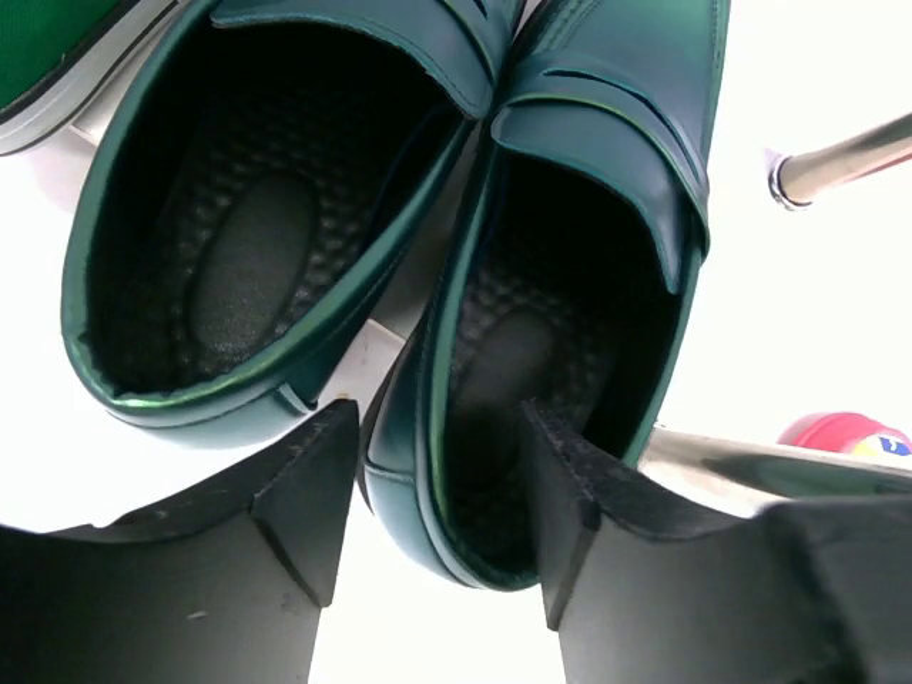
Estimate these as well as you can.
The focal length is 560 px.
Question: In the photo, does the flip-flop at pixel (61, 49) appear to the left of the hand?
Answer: Yes.

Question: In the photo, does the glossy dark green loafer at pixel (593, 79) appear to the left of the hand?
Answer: No.

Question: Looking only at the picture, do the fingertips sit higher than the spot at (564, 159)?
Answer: No.

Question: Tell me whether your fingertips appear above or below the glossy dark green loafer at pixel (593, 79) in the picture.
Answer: In the picture, the fingertips are below the glossy dark green loafer at pixel (593, 79).

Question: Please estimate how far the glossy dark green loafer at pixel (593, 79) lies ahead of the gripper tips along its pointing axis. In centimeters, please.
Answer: That'd be 9.5 cm.

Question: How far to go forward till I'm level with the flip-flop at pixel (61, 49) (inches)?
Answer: 4.5 in more.

